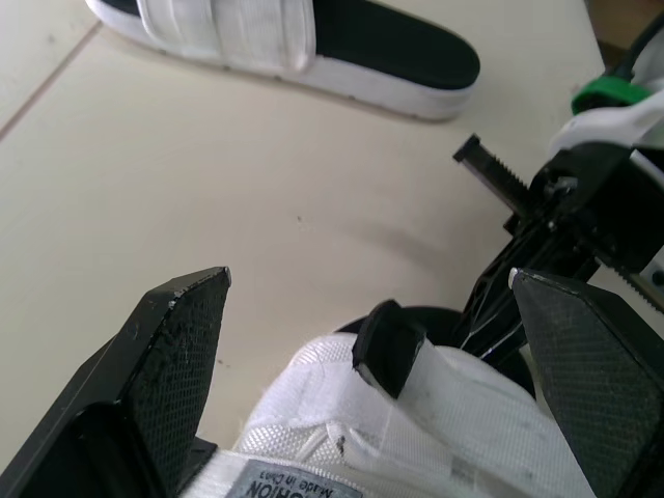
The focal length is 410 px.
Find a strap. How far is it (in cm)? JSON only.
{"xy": [254, 35], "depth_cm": 23.9}
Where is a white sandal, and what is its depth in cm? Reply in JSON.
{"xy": [395, 62], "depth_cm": 25.6}
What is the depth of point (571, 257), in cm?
16.3
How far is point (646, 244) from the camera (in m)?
0.145
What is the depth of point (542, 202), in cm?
17.7
